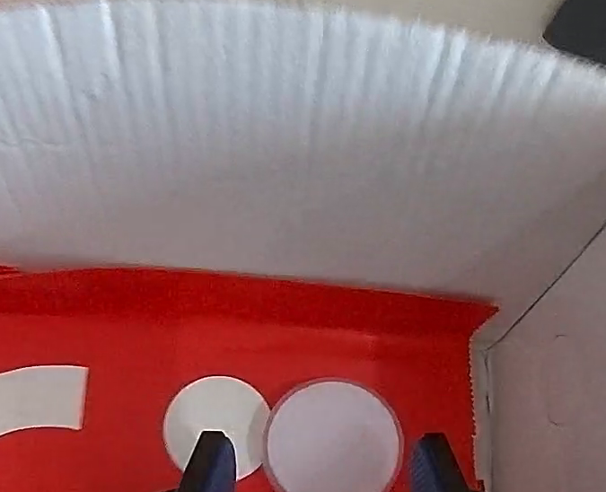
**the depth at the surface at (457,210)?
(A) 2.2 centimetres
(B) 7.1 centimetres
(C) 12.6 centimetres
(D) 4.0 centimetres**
C

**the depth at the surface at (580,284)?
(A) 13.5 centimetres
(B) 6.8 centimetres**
A

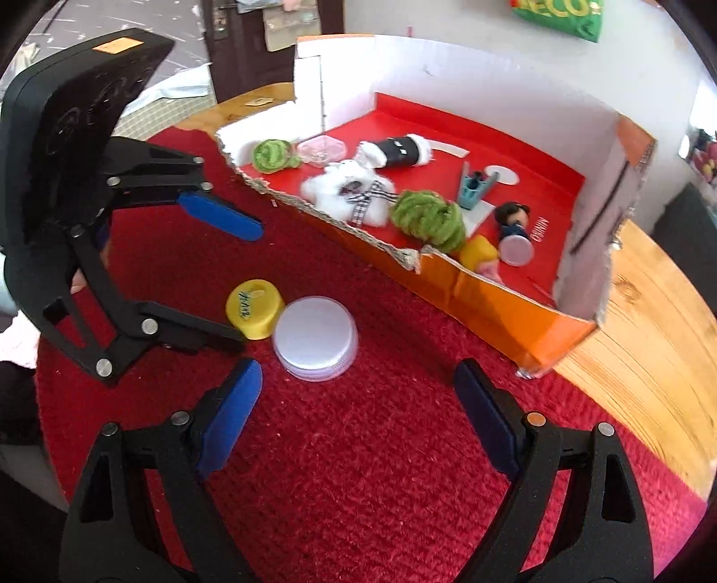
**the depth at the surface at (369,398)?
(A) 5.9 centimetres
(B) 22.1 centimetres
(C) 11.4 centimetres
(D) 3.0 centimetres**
C

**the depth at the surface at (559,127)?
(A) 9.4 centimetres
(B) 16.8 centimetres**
B

